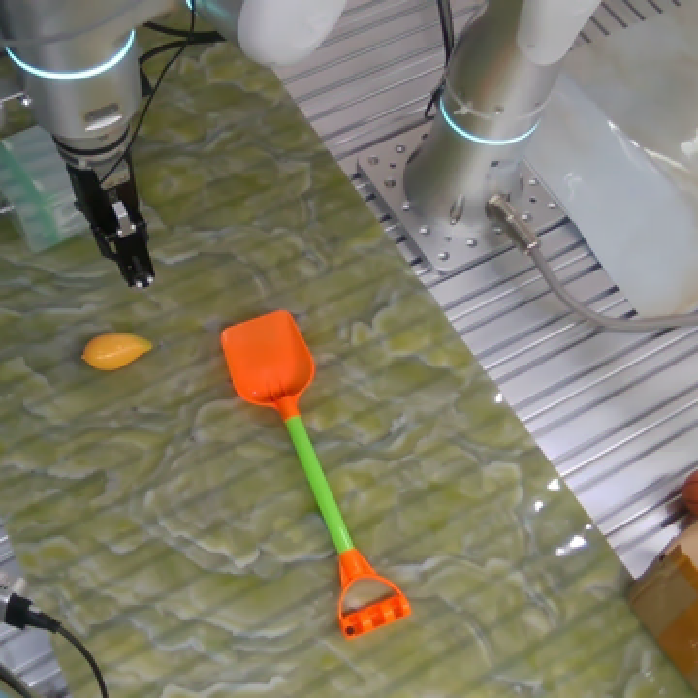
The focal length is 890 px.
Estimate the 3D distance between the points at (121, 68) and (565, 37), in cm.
50.8
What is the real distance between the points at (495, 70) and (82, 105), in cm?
50.0
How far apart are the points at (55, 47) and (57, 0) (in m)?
0.043
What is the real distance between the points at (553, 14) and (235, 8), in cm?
42.3
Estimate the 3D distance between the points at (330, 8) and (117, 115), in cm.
20.0
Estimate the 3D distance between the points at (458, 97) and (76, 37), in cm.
54.8
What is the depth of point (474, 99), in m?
1.035
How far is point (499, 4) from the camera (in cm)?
92.2
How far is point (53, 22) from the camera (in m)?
0.630
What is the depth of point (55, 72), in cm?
68.7
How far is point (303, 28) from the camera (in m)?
0.636
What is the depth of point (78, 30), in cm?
64.0
